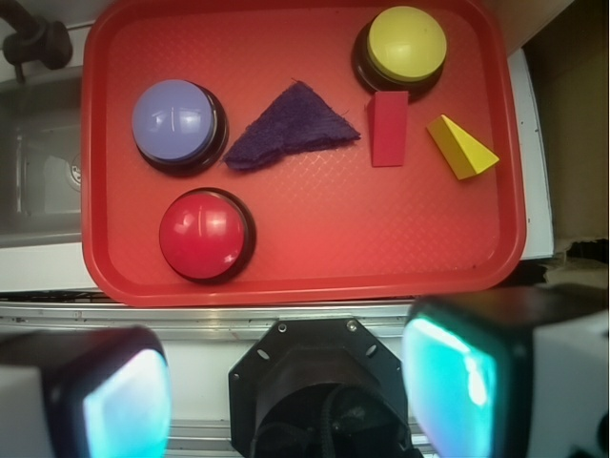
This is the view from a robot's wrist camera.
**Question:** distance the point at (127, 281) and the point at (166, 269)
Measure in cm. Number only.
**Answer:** 3.8

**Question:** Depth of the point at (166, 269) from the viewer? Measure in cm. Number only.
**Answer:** 28.8

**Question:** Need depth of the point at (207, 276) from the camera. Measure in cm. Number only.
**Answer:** 27.0

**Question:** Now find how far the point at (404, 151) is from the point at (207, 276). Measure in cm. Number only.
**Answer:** 21.4

